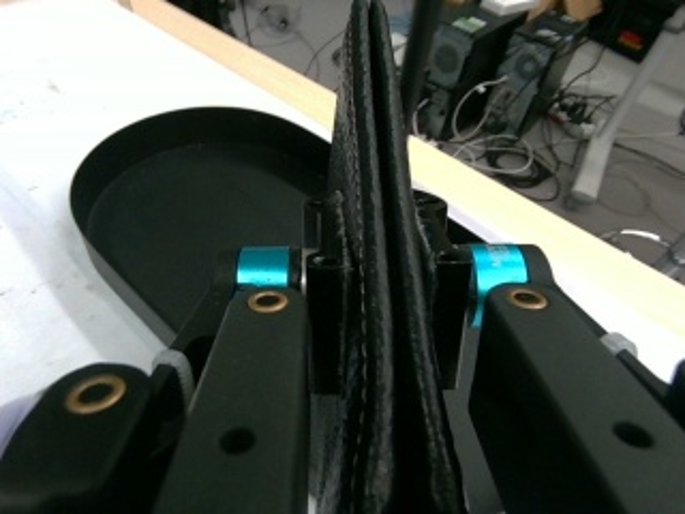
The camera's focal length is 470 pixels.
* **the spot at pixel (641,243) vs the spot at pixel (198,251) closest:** spot at pixel (198,251)
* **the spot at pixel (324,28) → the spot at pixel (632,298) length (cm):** 201.3
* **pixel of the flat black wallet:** (384,247)
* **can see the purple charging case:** No
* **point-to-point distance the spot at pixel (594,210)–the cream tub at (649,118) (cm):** Not in this picture
